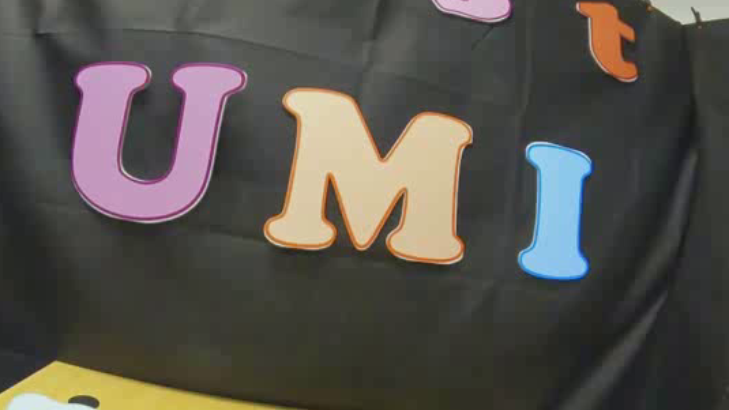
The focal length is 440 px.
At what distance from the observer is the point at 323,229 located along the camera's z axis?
0.775m

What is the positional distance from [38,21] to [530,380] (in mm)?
1407

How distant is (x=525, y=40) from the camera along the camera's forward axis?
0.893 meters

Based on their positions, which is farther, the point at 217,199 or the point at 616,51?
the point at 616,51

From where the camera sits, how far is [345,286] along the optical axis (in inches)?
30.90

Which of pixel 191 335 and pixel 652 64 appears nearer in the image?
pixel 191 335

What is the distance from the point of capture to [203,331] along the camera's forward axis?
74.2cm

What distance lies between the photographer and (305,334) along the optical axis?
2.534 feet

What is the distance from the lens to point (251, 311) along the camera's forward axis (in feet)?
2.481

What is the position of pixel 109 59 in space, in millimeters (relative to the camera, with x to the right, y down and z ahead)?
(-478, -350, 708)

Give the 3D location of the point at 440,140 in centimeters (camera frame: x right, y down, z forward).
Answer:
(14.8, -14.3, 83.1)

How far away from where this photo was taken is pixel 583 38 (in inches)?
36.65

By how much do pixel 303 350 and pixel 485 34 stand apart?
843 mm

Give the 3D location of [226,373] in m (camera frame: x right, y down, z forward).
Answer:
(-0.264, 0.366, 0.749)

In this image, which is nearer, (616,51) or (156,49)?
(156,49)

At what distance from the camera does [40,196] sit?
673 millimetres

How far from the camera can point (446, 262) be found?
81.9 centimetres

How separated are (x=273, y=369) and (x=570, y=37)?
3.598ft

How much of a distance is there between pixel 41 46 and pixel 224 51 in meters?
0.406

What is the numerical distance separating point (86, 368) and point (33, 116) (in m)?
0.603

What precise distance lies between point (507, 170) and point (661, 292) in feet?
1.880
